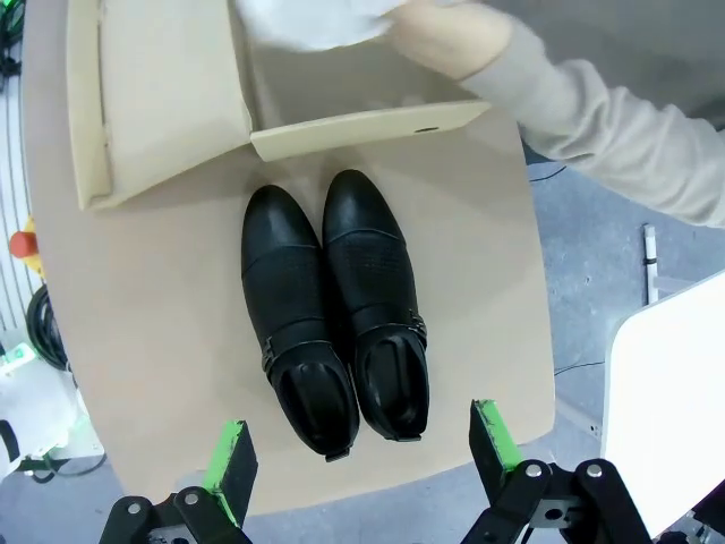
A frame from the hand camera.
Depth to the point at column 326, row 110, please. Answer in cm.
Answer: 41.7cm.
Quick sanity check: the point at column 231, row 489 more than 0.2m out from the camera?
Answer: No.
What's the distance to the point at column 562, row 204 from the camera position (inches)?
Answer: 55.8in.
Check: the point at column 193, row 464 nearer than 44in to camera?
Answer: Yes.
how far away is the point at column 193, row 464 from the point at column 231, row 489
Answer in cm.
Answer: 41.6cm.
